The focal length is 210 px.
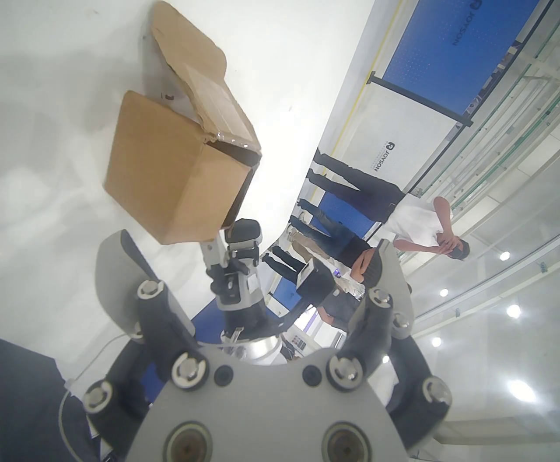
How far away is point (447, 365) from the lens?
4171mm

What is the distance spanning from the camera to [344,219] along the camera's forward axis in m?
3.412

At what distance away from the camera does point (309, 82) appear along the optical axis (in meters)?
0.322

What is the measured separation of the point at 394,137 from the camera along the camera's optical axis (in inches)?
98.48

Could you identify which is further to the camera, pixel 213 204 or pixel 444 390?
pixel 213 204

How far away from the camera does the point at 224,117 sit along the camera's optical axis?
13.7 cm

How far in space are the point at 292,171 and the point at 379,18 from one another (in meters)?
2.338

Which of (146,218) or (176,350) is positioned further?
(146,218)

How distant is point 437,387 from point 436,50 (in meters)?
3.049

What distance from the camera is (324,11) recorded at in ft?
0.812

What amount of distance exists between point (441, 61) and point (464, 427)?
6.256 m

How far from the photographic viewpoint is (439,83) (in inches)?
78.61

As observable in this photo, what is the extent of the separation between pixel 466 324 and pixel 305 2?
5.654 m

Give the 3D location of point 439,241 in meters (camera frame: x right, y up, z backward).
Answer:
(1.379, -0.089, -1.675)

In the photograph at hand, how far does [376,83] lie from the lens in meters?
2.392

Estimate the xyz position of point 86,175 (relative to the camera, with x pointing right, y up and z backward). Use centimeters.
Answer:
(-14.2, 4.3, -15.3)

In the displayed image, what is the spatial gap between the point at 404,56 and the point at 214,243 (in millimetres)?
3040

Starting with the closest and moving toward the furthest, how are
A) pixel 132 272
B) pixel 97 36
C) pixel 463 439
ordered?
pixel 132 272
pixel 97 36
pixel 463 439

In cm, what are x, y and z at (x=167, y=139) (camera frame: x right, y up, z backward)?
(-6.6, 5.8, -13.0)

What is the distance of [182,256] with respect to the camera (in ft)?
1.092

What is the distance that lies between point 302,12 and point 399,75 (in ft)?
9.207

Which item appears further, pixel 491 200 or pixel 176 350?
pixel 491 200

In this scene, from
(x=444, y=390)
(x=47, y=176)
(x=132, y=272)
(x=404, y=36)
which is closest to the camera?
(x=444, y=390)
